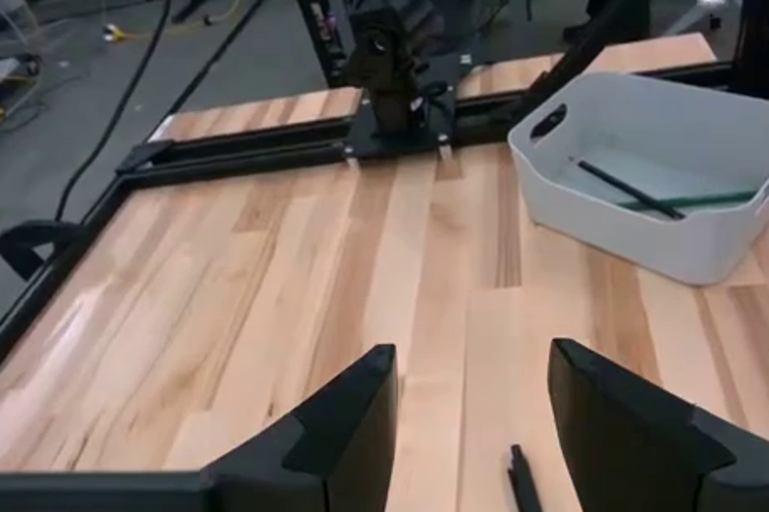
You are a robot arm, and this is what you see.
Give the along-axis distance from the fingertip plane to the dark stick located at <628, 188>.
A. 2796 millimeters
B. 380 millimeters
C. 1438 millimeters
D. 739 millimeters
B
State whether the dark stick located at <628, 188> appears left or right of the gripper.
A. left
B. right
B
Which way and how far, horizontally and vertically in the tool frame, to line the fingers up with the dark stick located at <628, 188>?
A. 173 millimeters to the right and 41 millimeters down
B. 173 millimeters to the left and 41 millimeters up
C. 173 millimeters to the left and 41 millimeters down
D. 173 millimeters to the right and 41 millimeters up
A
